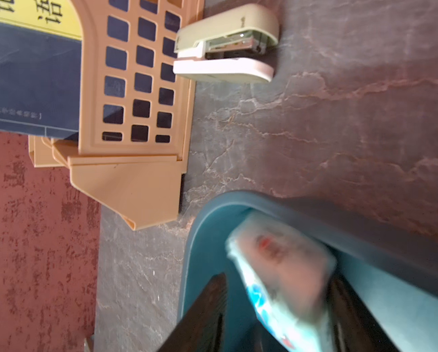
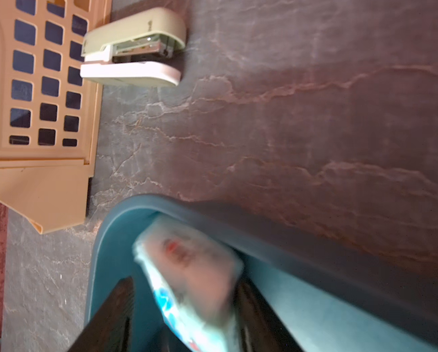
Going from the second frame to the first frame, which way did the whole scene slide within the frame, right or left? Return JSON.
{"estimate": "right"}
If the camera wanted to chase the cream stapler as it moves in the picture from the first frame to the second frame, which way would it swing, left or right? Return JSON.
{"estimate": "left"}
